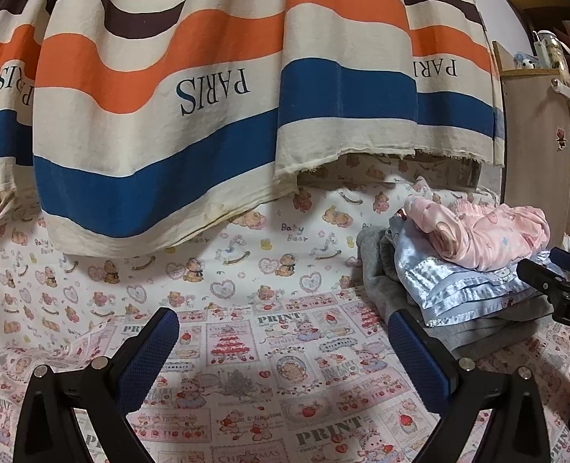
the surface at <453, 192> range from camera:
40.6 centimeters.
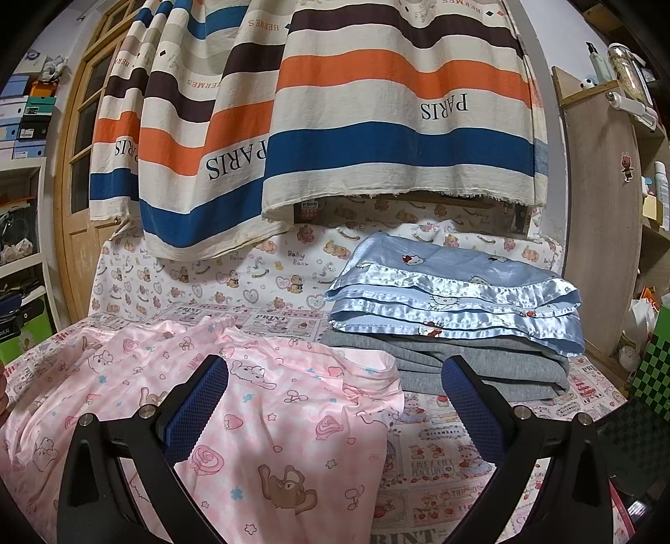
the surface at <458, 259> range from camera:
31.0 centimeters.
